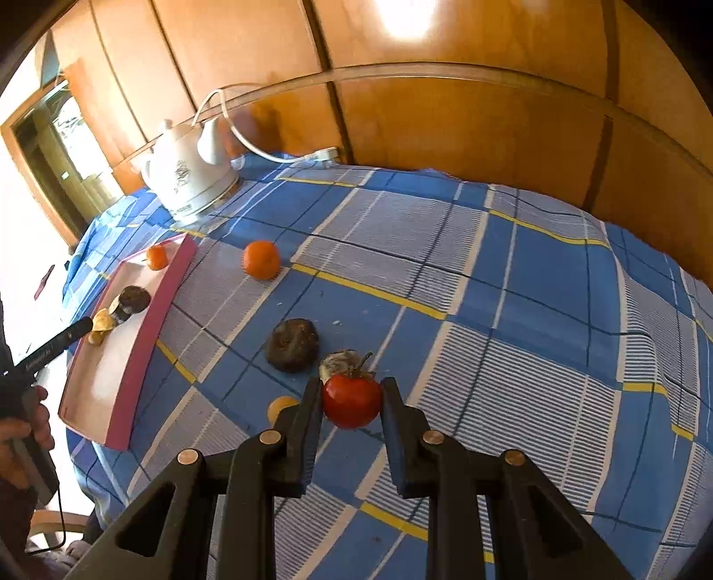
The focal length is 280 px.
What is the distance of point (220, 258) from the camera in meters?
0.31

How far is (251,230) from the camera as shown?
332 millimetres

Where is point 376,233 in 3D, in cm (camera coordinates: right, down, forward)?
(2.8, -8.3, 28.4)

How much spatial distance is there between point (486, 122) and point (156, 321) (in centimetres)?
46.7

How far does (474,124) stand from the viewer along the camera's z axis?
265 millimetres

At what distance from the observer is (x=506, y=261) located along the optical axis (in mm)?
230

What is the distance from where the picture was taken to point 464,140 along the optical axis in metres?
0.29

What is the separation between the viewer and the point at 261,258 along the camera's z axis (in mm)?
253

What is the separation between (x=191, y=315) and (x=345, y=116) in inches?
14.11

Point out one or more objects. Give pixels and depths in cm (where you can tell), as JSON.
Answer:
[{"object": "blue plaid tablecloth", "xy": [513, 312], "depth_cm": 20.0}, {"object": "white electric kettle", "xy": [192, 174], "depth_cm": 34.8}, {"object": "dark brown fruit", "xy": [292, 345], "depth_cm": 20.1}, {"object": "red tomato", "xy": [352, 402], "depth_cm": 10.3}, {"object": "small yellow fruit", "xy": [280, 405]}, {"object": "pink-rimmed white tray", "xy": [147, 321], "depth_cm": 24.4}]

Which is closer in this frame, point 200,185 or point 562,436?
point 562,436

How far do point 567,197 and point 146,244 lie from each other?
70.8cm

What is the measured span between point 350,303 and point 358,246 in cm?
7.2

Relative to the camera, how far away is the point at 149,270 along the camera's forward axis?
35.2 cm

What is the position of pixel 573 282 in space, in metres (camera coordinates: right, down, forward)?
(0.216, -0.028, 0.200)

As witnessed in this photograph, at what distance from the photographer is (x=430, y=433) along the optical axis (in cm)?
7.7

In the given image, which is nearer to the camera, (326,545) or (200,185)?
(326,545)

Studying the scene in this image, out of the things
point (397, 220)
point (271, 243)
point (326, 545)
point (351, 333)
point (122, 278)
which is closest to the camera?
point (326, 545)
